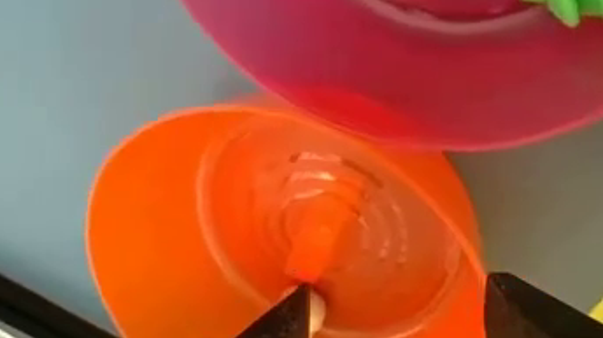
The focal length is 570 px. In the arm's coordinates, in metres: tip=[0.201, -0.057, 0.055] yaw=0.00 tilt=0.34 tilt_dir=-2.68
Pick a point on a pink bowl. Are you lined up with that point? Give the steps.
Pink bowl: pixel (291, 6)
Going straight down, the gripper lands at: (435, 164)
Error right in the picture ≈ -0.035 m
Error up in the picture ≈ 0.046 m
Picture right, in the arm's axes = (cos(yaw), sin(yaw)) = (cos(0.00), sin(0.00)) = (1.000, 0.000)
Picture up, in the arm's axes = (-sin(yaw), cos(yaw)) = (0.000, 1.000)
Move = error right * picture right + error up * picture up = -0.035 * (1.000, 0.000) + 0.046 * (0.000, 1.000) = (-0.035, 0.046) m
Goal = tip + move = (0.201, -0.057) + (-0.035, 0.046) = (0.166, -0.011) m
Length of the move = sqrt((-0.035)^2 + 0.046^2) = 0.058 m
Lined up (within 0.02 m)? 0.058 >= 0.02, so no
